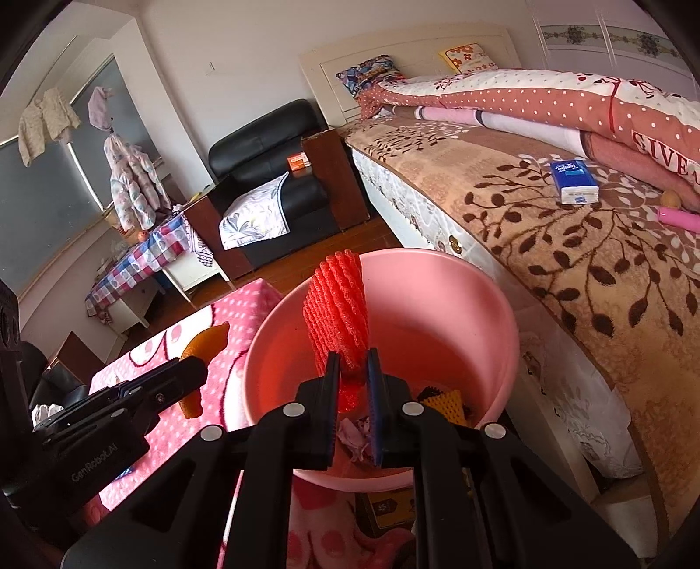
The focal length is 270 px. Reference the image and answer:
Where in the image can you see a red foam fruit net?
[337,307]

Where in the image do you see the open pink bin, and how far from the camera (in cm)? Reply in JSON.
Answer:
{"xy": [438, 272], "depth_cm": 25.5}

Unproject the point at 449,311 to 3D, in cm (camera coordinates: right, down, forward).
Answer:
(10.5, 2.5, 27.6)

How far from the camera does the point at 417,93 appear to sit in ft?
2.58

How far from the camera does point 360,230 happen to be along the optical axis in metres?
1.42

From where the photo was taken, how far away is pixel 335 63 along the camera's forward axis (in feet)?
4.36

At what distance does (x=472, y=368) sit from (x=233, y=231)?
1.33 meters

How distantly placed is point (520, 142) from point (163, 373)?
2.025 ft

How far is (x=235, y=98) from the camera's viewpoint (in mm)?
1460

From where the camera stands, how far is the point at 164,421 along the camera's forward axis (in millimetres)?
249

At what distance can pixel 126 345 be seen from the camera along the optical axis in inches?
63.39

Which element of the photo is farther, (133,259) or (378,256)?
(133,259)

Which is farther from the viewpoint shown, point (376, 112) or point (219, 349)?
point (376, 112)

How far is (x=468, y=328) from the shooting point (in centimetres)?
25.8

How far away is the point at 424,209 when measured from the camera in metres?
0.57

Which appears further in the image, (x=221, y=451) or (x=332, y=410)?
(x=332, y=410)

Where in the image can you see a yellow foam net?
[446, 403]

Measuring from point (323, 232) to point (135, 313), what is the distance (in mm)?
1589

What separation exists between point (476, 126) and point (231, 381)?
2.558ft

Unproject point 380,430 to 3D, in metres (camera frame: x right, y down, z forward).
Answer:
(0.009, 0.042, 0.072)
